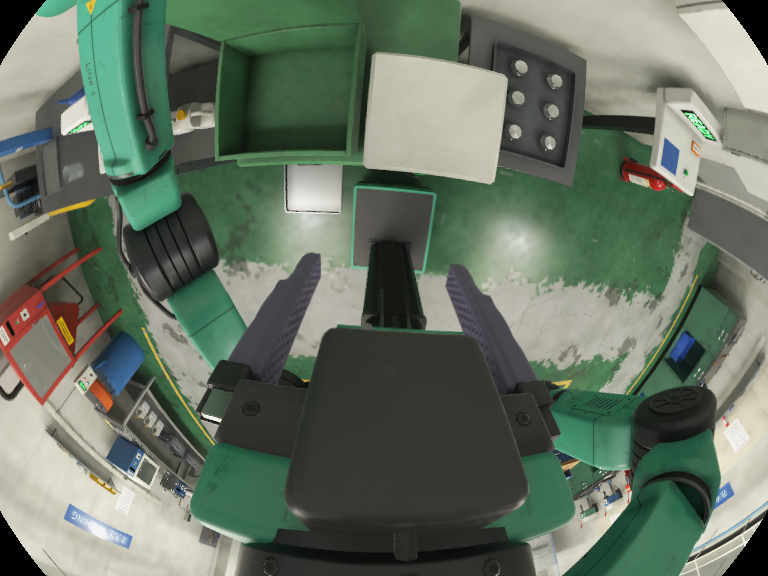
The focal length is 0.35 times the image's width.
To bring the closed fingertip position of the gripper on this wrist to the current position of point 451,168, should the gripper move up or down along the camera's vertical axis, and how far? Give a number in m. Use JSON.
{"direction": "up", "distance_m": 0.161}

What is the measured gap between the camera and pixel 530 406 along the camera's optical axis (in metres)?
0.060

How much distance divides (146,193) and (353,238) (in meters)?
1.189

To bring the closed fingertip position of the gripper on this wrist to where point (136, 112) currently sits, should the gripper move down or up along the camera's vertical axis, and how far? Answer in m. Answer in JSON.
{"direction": "up", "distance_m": 0.108}

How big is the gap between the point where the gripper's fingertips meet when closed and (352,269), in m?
1.523

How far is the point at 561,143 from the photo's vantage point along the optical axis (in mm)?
657

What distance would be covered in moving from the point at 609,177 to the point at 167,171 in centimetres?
220.9

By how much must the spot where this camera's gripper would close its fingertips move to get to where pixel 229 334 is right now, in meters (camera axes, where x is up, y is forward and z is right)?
(-0.060, 0.078, -0.163)

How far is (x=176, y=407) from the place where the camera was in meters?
2.702

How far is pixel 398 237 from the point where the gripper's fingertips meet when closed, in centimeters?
117.6

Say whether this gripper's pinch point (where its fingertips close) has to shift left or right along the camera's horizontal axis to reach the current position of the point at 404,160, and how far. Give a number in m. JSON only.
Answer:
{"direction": "right", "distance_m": 0.028}

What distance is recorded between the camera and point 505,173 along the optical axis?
135.8 cm

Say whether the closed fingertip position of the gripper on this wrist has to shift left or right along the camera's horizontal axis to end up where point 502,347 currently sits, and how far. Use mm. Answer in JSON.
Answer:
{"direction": "right", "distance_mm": 46}

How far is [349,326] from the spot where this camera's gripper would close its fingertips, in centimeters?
27.6

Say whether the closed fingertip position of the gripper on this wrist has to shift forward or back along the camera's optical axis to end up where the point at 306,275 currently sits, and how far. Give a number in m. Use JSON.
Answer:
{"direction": "back", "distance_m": 0.033}

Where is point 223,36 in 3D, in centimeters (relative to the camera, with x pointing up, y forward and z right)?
(55.3, 32.2, -35.3)

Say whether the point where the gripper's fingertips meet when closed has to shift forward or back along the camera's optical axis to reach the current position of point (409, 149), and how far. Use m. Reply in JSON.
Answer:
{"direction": "forward", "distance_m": 0.171}

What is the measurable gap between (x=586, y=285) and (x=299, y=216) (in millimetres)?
2184

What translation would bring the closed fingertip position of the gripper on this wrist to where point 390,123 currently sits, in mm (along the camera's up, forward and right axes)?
(215, 153, 8)

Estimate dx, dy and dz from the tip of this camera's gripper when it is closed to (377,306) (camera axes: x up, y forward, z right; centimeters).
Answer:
(-6.8, 64.6, -2.0)
